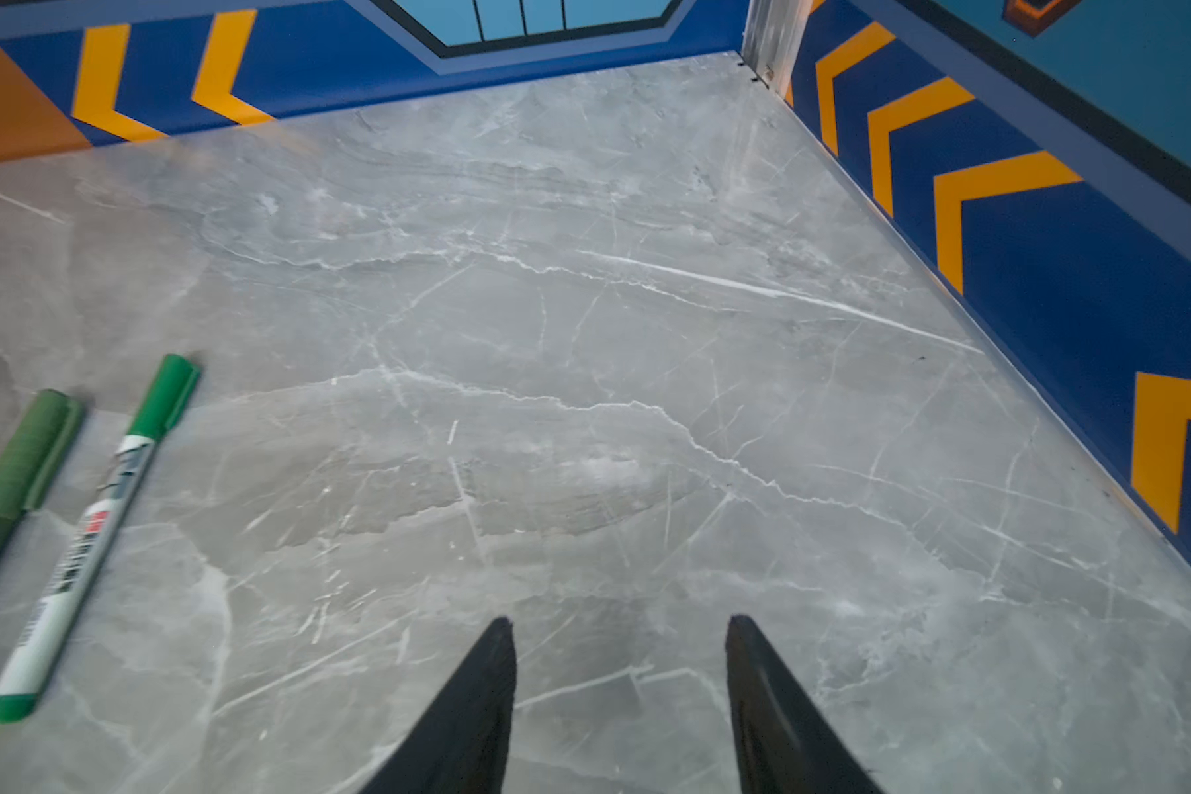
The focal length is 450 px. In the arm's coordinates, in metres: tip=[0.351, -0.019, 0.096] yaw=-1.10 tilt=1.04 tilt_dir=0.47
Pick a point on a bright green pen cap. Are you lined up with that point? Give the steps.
Bright green pen cap: at (174, 382)
Going straight down, the gripper lands at: (624, 666)
Gap right in the image ≈ -0.221 m
Gap up in the image ≈ 0.110 m
Image right, in the arm's axes = (cos(yaw), sin(yaw)) = (cos(-1.10), sin(-1.10)) = (0.454, -0.891)
Image up, in the arm's axes = (-sin(yaw), cos(yaw)) = (0.891, 0.454)
Move = gap right × image right + gap up × image up = -0.221 × (0.454, -0.891) + 0.110 × (0.891, 0.454) = (-0.002, 0.247) m
Goal = tip + move = (0.351, -0.019) + (-0.002, 0.247) = (0.349, 0.228) m
Distance to move = √((-0.002)² + 0.247²) = 0.247 m
Lined up (within 0.02 m)? 0.247 ≥ 0.02, so no
